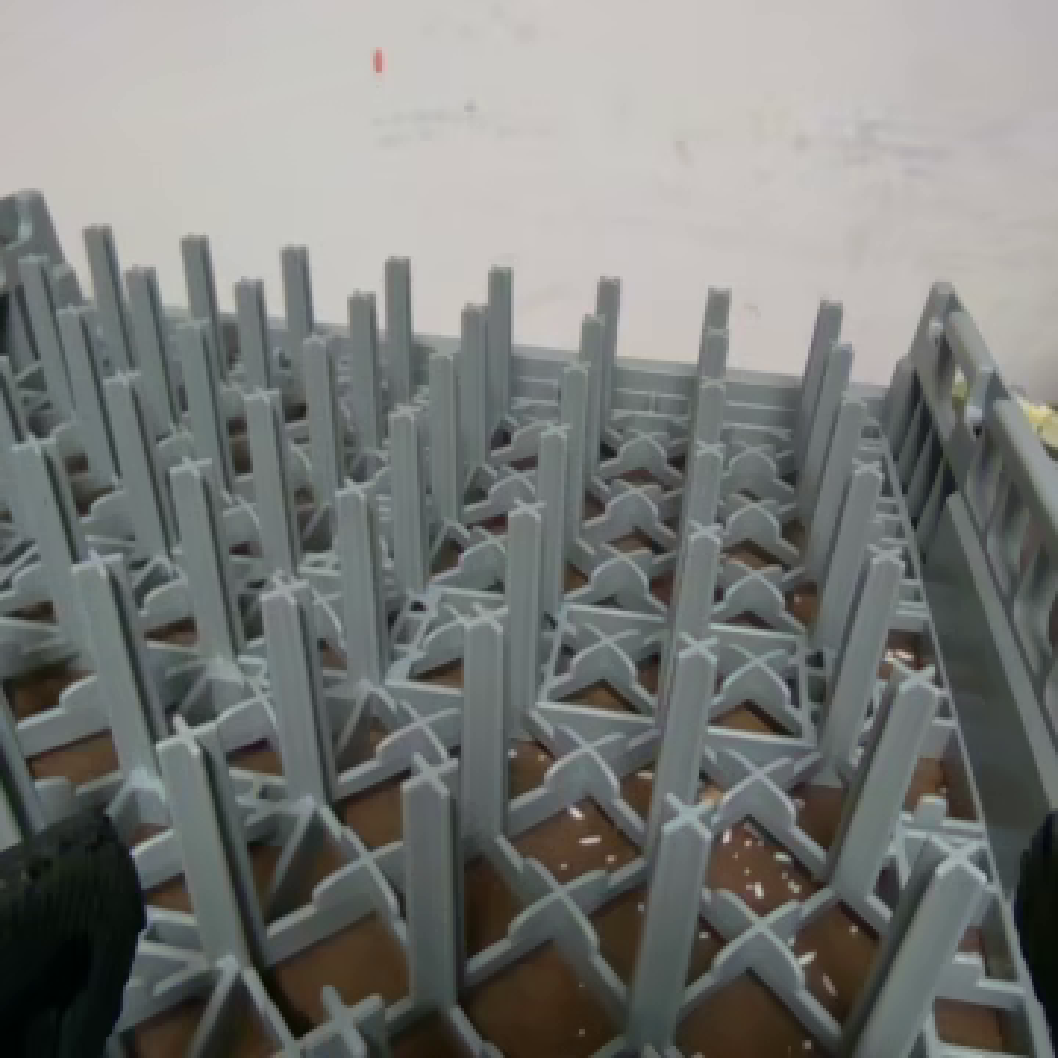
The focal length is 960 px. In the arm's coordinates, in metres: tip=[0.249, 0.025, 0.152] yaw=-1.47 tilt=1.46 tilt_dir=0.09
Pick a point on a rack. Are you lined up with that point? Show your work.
Rack: at (750, 853)
Going straight down, the gripper lands: below the picture
Error right in the picture ≈ 0.066 m
Error up in the picture ≈ 0.128 m
Picture right, in the arm's axes = (cos(yaw), sin(yaw)) = (cos(-1.47), sin(-1.47)) = (0.101, -0.995)
Picture up, in the arm's axes = (-sin(yaw), cos(yaw)) = (0.995, 0.101)
Move = error right * picture right + error up * picture up = 0.066 * (0.101, -0.995) + 0.128 * (0.995, 0.101) = (0.134, -0.053) m
Target = tip + move = (0.249, 0.025) + (0.134, -0.053) = (0.383, -0.028) m
Length of the move = sqrt(0.134^2 + (-0.053)^2) = 0.144 m
Lined up (within 0.02 m)? 0.144 >= 0.02, so no
